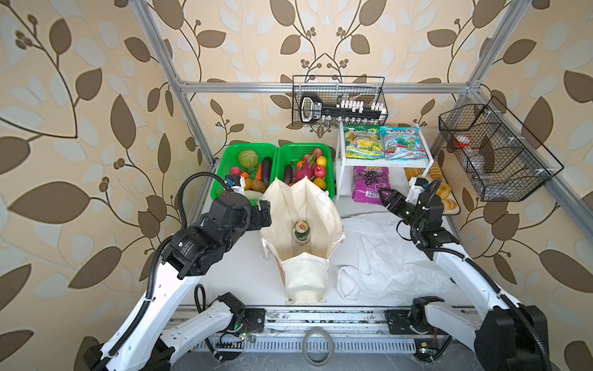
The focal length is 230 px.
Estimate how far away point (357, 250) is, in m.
0.91
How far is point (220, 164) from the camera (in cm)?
109.3
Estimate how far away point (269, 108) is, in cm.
102.3
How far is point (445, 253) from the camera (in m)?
0.54
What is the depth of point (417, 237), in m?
0.62
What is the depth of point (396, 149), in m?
0.76
